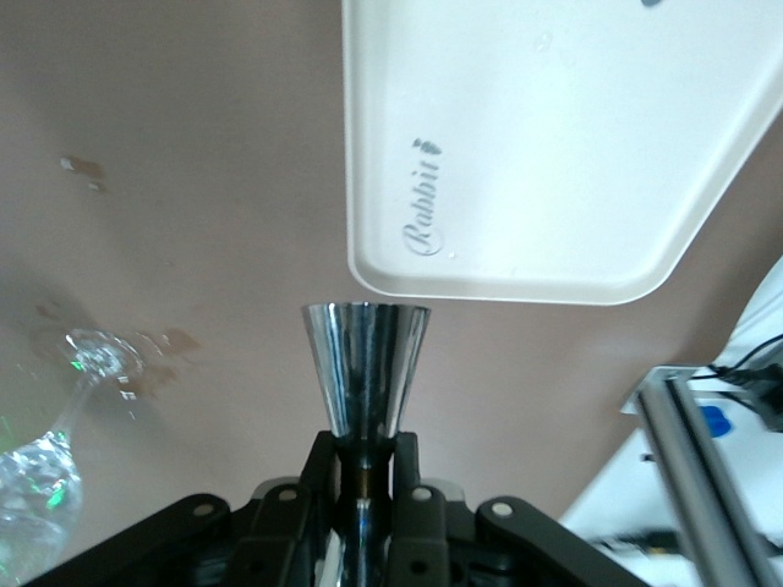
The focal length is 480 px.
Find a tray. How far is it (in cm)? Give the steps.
Location: (551, 136)
Endpoints: (345, 152), (751, 152)
Apparent size = 751 - 345 = 406 px
True size ~ 23.0 cm
Distance = focal length * true size / apparent size = 480 * 23.0 / 406 = 27.2 cm
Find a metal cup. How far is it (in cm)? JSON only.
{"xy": [363, 368], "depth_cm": 13.8}
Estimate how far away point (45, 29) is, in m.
0.232
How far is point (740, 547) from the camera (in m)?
0.313
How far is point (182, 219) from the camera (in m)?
0.315
